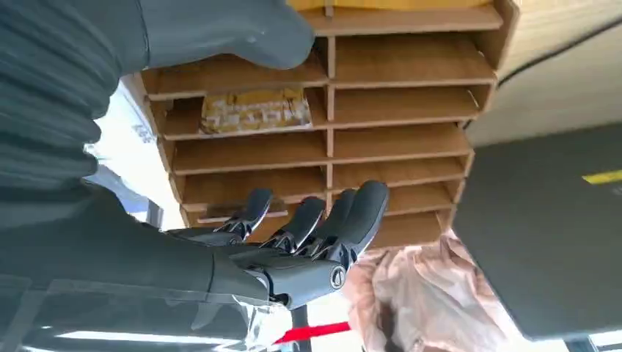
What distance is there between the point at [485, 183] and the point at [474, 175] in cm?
They're about 1.7 centimetres apart.
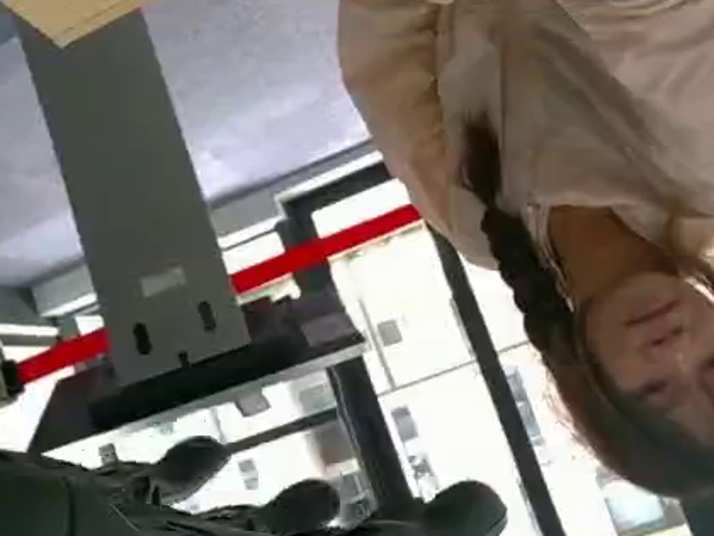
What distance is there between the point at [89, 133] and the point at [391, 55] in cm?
They're about 49.4 centimetres apart.
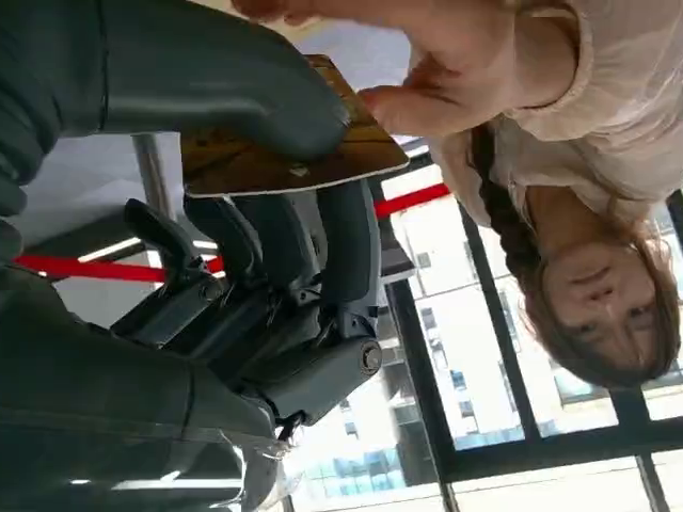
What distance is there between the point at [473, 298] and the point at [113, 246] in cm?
They're about 256.0 centimetres apart.
